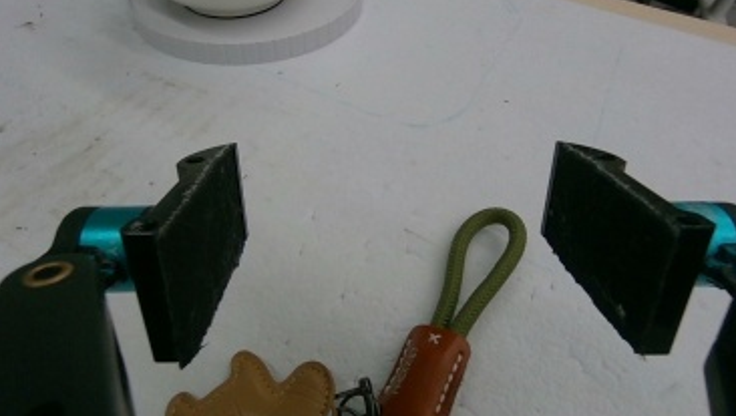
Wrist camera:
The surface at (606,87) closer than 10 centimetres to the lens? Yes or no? No.
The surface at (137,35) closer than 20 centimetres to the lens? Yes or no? No.
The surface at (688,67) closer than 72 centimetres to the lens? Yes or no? Yes.
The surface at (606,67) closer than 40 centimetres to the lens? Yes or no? Yes.
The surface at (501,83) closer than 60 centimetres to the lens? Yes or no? Yes.
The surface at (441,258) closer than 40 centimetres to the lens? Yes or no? Yes.
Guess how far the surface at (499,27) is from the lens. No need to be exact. Approximately 31 centimetres.
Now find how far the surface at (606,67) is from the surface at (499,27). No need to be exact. Somewhere around 8 centimetres.
